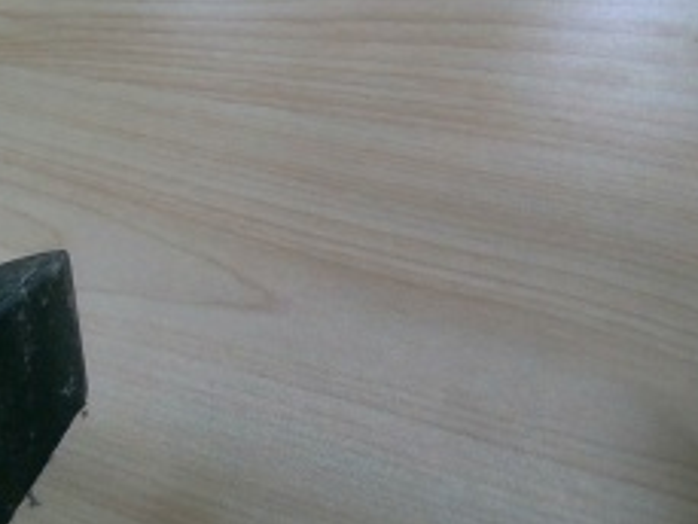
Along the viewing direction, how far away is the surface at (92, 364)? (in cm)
12.0
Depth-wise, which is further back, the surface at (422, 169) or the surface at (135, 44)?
surface at (135, 44)
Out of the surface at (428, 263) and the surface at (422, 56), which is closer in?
surface at (428, 263)
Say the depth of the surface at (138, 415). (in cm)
11.4
